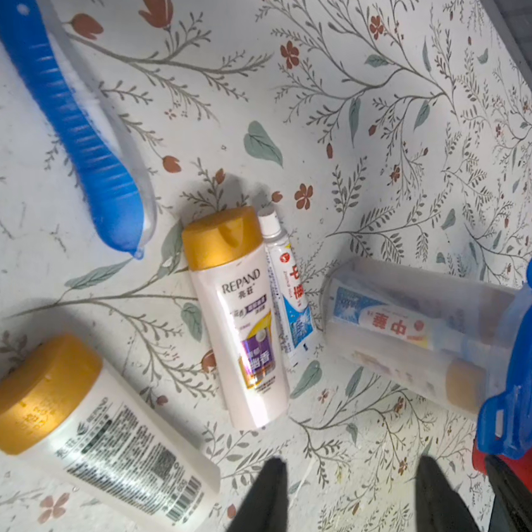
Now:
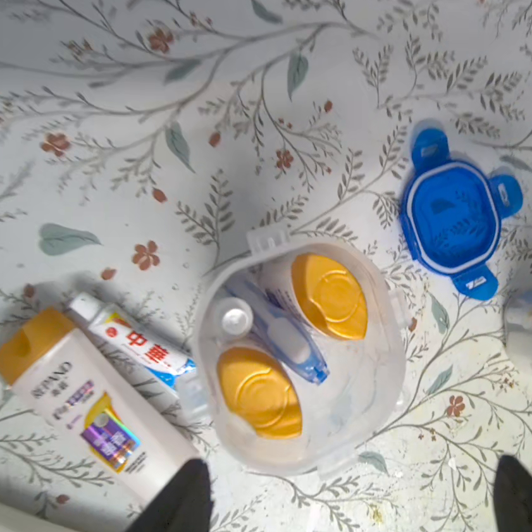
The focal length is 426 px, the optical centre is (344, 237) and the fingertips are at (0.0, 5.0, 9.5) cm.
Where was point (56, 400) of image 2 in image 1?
[239, 301]
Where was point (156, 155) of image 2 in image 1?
[340, 117]
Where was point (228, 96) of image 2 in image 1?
[389, 103]
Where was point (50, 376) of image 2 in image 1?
[244, 276]
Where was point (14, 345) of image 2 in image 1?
[225, 231]
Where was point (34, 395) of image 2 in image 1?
[223, 289]
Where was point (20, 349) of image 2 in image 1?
[232, 239]
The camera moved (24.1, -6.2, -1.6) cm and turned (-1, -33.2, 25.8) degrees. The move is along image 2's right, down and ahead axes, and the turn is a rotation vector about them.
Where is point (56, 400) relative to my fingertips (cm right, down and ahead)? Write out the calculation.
In image 1: (239, 301)
Lens distortion: small
Corrected for the turn = (239, 301) rotated by (1, 33.2, -25.8) degrees = (525, 279)
Disparity in x = 525 − 56 = 469 px
Pixels from centre = 525 − 344 = 181 px
Depth = (focal length × move right − pixels from centre × move ahead) / disparity = (426 × 24.1 − 181 × (-1.6)) / 469 = (10266.6 − (-289.6)) / 469 = 10556.2 / 469 = 22.5 cm
Right of the camera ≈ -15.2 cm
Down from the camera ≈ 8.1 cm
Offset = (right, down, depth) − fingertips = (-15.2, 8.1, 22.5) − (0.0, 5.0, 9.5) = (-15.2, 3.1, 13.0) cm
Between the fingers? no
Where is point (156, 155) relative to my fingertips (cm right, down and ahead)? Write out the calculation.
In image 1: (340, 117)
Lens distortion: small
Corrected for the turn = (340, 117) rotated by (1, 33.2, -25.8) degrees = (539, 47)
Disparity in x = 539 − 156 = 383 px
Pixels from centre = 539 − 344 = 195 px
Depth = (focal length × move right − pixels from centre × move ahead) / disparity = (426 × 24.1 − 195 × (-1.6)) / 383 = (10266.6 − (-312)) / 383 = 10578.6 / 383 = 27.6 cm
Right of the camera ≈ -12.3 cm
Down from the camera ≈ -5.0 cm
Offset = (right, down, depth) − fingertips = (-12.3, -5.0, 27.6) − (0.0, 5.0, 9.5) = (-12.3, -10.0, 18.1) cm
Between the fingers? no
